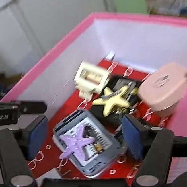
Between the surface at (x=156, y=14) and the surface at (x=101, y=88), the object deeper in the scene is the surface at (x=156, y=14).
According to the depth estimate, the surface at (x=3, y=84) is 121 cm from the camera.
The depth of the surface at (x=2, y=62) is 128 cm.
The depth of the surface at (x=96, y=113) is 31 cm.
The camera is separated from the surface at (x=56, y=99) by 34 cm.
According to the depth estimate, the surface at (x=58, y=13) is 147 cm from the camera.
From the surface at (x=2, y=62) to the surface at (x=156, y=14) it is 110 cm.
